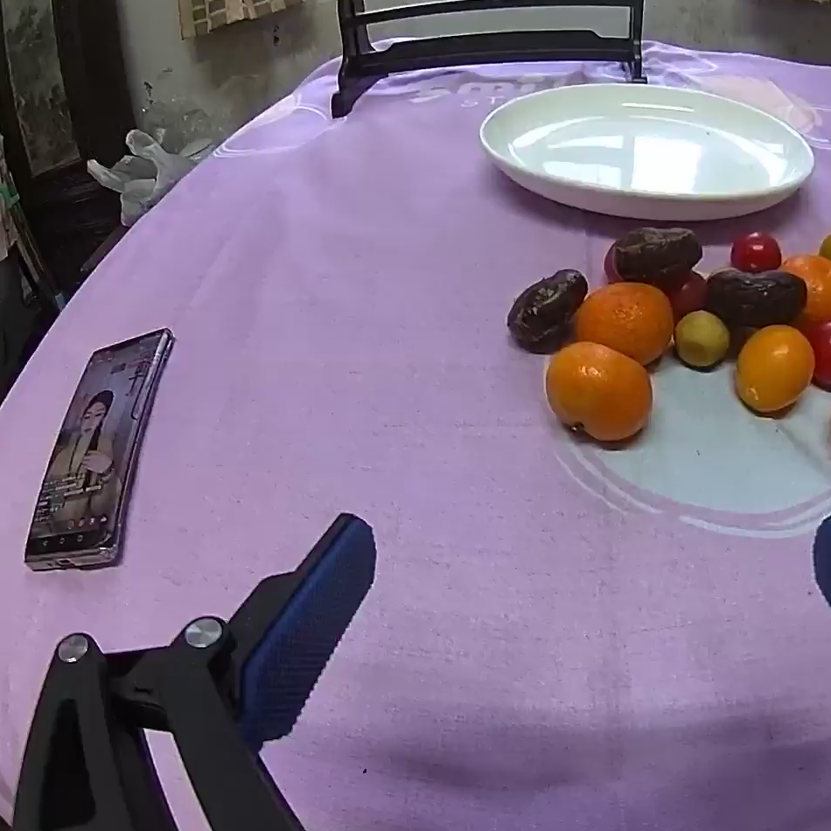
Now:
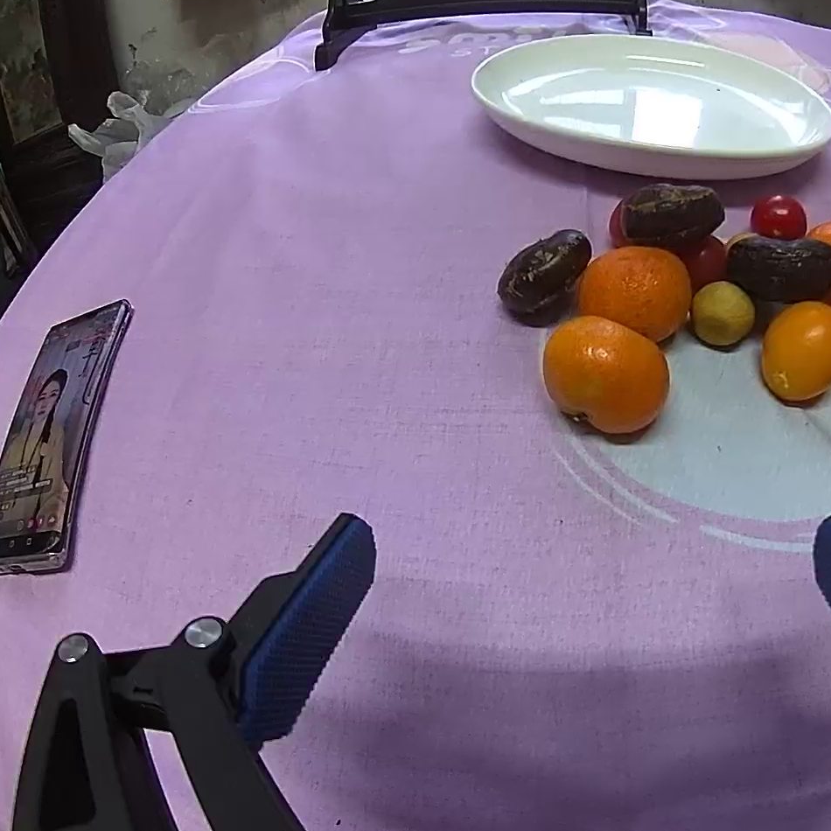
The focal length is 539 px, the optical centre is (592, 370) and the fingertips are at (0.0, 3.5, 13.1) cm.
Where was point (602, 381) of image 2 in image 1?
[595, 395]
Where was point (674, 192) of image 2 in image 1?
[657, 234]
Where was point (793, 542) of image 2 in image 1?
[763, 530]
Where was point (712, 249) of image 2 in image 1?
[693, 283]
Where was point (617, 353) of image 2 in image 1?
[606, 371]
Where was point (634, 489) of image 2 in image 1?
[624, 487]
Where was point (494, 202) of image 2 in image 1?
[503, 243]
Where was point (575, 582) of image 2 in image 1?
[574, 563]
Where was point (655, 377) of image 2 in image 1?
[640, 391]
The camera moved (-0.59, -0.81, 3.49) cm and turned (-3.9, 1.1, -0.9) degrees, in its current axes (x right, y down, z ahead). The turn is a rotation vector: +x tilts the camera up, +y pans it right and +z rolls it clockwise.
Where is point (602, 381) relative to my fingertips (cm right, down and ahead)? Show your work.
Same point in image 1: (595, 395)
Lens distortion: small
With the camera's turn undone = (595, 395) rotated by (3.9, -1.1, 0.9) degrees = (585, 358)
Disparity in y = 358 − 381 = -23 px
Pixels from centre = 358 − 370 = -12 px
Depth = (focal length × move down − pixels from centre × move ahead) / disparity = (539 × (-0.81) − (-12) × 3.49) / (-23) = (-436.59 − (-41.88)) / (-23) = -394.71 / (-23) = 17.2 cm
Right of the camera = (x − centre x) × depth / focal length = (602 − 592) × 17.2 / 539 = 0.3 cm
Down from the camera = (y − centre y) × depth / focal length = (381 − 370) × 17.2 / 539 = 0.4 cm
Offset = (right, down, depth) − fingertips = (0.3, 0.4, 17.2) − (0.0, 3.5, 13.1) = (0.3, -3.1, 4.1) cm
Would the fingertips close on that exact spot? no
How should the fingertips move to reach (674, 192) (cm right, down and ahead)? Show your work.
Same point in image 1: (657, 234)
Lens distortion: too large to triangulate
Depth ≈ 20.4 cm
Right of the camera ≈ 3.3 cm
Down from the camera ≈ -7.1 cm
Offset = (right, down, depth) − fingertips = (3.3, -7.1, 20.4) − (0.0, 3.5, 13.1) = (3.3, -10.6, 7.3) cm
Would the fingertips close on that exact spot? no
